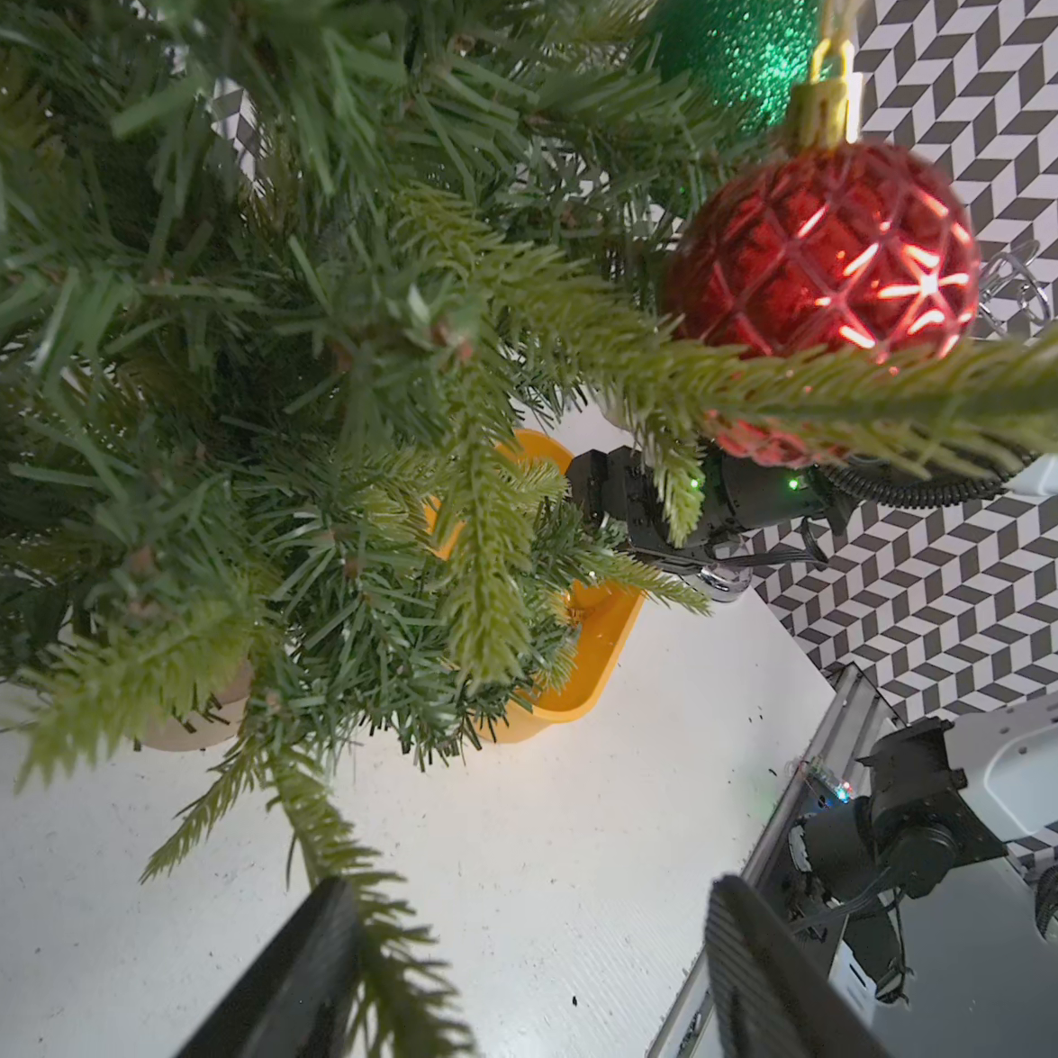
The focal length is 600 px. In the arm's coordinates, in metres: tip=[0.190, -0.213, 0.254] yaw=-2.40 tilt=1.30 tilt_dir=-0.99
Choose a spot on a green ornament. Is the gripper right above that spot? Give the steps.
Green ornament: at (737, 28)
Spot straight below the gripper: below the picture
Error right in the picture: about 0.007 m
Error up in the picture: about 0.152 m
Picture right, in the arm's axes = (cos(yaw), sin(yaw)) = (cos(-2.40), sin(-2.40)) = (-0.737, -0.675)
Picture up, in the arm's axes = (-sin(yaw), cos(yaw)) = (0.675, -0.737)
Move = error right * picture right + error up * picture up = 0.007 * (-0.737, -0.675) + 0.152 * (0.675, -0.737) = (0.097, -0.117) m
New position = tip + move = (0.190, -0.213) + (0.097, -0.117) = (0.287, -0.330) m
Distance to move = sqrt(0.097^2 + (-0.117)^2) = 0.152 m
Lined up (within 0.02 m)? 0.152 >= 0.02, so no
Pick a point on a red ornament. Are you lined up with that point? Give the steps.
Red ornament: at (827, 253)
Spot straight below the gripper: below the picture
Error right in the picture: about 0.013 m
Error up in the picture: about 0.069 m
Picture right, in the arm's axes = (cos(yaw), sin(yaw)) = (cos(-2.40), sin(-2.40)) = (-0.737, -0.675)
Picture up, in the arm's axes = (-sin(yaw), cos(yaw)) = (0.675, -0.737)
Move = error right * picture right + error up * picture up = 0.013 * (-0.737, -0.675) + 0.069 * (0.675, -0.737) = (0.037, -0.060) m
New position = tip + move = (0.190, -0.213) + (0.037, -0.060) = (0.227, -0.273) m
Distance to move = sqrt(0.037^2 + (-0.060)^2) = 0.070 m
Lined up (within 0.02 m)? 0.070 >= 0.02, so no
